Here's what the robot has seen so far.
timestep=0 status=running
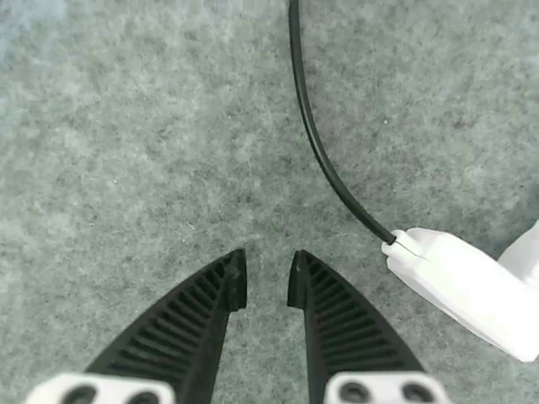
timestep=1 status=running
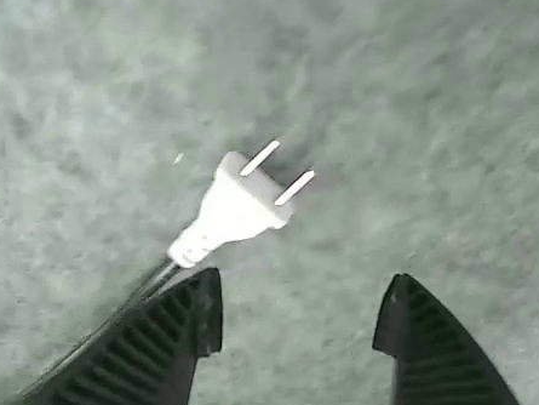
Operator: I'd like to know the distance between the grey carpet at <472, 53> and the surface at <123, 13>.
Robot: Approx. 3.6 inches.
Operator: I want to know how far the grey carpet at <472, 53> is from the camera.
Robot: Approx. 5.6 inches.
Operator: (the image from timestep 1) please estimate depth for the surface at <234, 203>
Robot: Approx. 5.9 inches.
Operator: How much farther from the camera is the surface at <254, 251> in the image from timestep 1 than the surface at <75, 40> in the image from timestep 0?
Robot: 1.5 inches.
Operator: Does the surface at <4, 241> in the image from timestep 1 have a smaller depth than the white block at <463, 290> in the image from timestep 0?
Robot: Nope.
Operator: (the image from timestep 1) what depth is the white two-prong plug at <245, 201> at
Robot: Approx. 5.8 inches.
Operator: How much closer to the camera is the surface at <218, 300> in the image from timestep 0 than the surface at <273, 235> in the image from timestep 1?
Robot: 2.6 inches.
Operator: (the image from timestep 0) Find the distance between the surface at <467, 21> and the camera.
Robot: Approx. 5.8 inches.
